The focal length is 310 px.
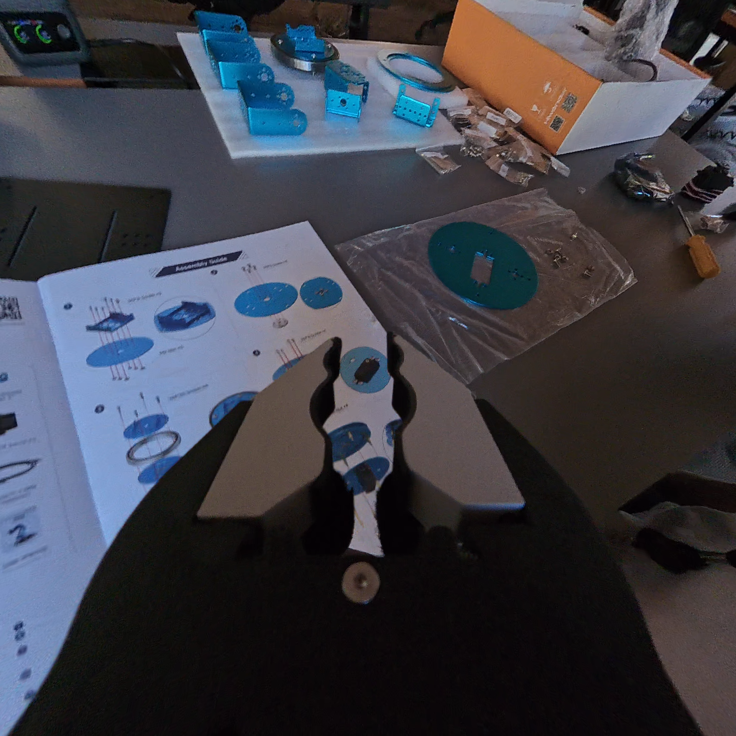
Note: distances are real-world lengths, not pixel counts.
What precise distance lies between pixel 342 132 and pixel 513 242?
0.812 ft

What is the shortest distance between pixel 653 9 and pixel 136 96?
29.35 inches

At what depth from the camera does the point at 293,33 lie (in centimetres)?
42.8

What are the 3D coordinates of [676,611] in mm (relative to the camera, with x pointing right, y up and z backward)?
(207, -163, -207)

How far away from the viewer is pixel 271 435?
8.2 cm

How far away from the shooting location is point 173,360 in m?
0.211

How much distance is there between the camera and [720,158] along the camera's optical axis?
2.659 metres

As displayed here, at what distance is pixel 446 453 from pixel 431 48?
0.801 meters

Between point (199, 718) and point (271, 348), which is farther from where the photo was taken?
point (271, 348)

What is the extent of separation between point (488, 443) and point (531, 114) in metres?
0.589

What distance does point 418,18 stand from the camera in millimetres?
2934

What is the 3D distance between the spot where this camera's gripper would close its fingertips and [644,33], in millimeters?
739

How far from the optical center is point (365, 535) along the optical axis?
18.4cm

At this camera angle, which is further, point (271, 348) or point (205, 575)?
point (271, 348)

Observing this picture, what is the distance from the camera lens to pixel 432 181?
372mm

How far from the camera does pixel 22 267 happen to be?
0.732 ft

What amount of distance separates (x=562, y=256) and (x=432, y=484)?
38.1 centimetres

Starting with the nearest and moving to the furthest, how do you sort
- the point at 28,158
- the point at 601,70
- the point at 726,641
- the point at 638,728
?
the point at 638,728 → the point at 726,641 → the point at 28,158 → the point at 601,70

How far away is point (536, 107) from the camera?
45.0cm

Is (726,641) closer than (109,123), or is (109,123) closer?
(726,641)

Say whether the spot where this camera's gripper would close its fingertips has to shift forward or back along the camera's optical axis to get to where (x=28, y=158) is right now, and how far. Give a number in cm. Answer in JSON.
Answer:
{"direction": "forward", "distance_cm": 12.0}

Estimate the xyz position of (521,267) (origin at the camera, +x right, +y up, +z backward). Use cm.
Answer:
(16.2, 10.7, -32.7)

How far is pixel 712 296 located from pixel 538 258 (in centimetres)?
22.5

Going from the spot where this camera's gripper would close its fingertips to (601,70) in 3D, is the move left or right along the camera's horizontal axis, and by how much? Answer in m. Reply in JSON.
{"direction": "right", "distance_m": 0.372}

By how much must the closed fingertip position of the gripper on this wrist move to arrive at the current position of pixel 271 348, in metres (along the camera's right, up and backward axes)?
(-0.072, 0.000, -0.078)

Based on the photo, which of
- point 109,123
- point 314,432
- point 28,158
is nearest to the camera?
point 314,432

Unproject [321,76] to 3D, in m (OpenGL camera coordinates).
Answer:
(-0.065, 0.411, -0.435)
